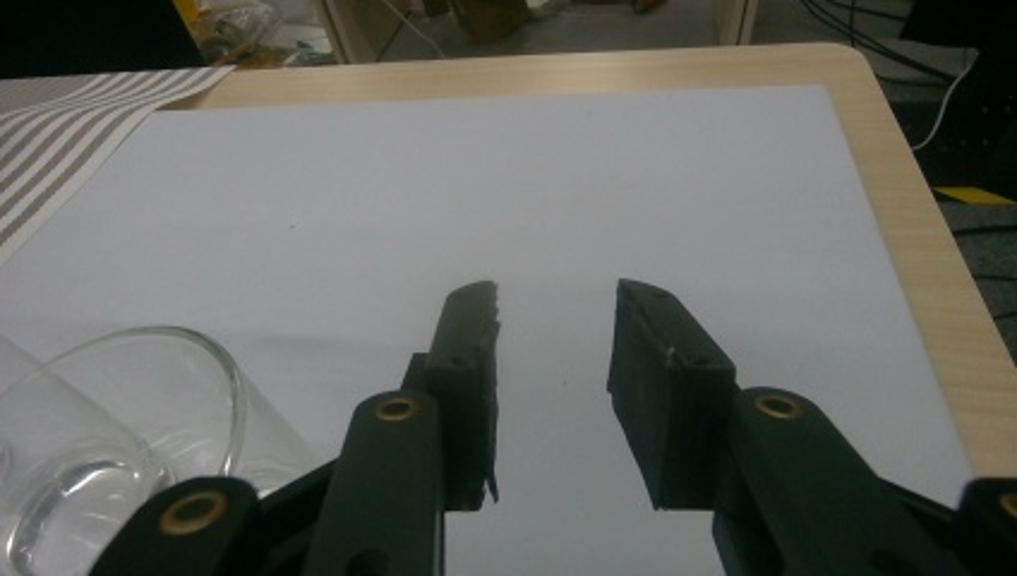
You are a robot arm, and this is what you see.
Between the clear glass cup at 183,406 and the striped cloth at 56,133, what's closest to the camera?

the clear glass cup

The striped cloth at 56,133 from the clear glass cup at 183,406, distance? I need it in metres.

0.375m

